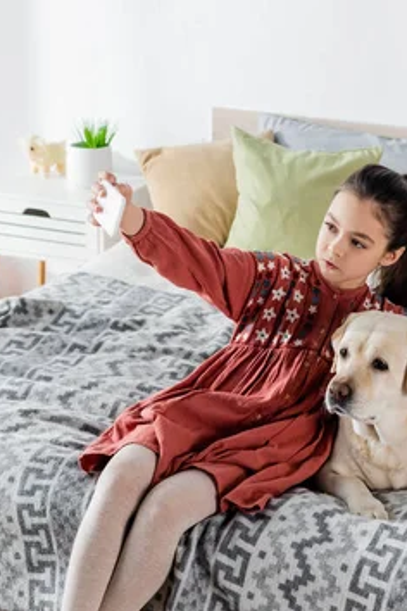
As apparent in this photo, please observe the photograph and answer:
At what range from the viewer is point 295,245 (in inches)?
127

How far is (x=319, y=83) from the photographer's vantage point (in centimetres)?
378

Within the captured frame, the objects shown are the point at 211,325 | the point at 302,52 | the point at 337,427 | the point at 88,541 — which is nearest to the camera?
the point at 88,541

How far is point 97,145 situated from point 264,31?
0.60 meters

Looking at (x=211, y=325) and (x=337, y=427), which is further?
(x=211, y=325)

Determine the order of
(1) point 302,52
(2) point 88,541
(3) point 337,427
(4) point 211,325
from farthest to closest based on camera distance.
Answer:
(1) point 302,52, (4) point 211,325, (3) point 337,427, (2) point 88,541

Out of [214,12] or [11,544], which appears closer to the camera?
[11,544]

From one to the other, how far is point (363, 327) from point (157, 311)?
1013 millimetres

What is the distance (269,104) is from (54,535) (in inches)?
82.3

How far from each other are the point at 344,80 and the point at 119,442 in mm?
1963

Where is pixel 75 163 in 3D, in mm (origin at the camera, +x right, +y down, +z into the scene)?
(-376, -417, 3823)

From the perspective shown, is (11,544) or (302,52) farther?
(302,52)

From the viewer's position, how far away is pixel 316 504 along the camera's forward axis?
79.5 inches

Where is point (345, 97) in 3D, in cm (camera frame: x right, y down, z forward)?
(41, -60, 376)

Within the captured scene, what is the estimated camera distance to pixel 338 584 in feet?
6.25

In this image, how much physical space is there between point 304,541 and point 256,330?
17.8 inches

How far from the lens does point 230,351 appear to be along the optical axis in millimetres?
2292

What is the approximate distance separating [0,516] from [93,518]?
0.25 meters

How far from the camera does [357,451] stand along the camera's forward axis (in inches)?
84.3

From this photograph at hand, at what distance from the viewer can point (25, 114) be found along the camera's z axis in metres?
4.21

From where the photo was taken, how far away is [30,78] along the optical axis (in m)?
4.17

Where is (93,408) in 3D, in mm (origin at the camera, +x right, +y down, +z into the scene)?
(-206, 194, 2441)

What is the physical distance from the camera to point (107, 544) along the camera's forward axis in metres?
1.91
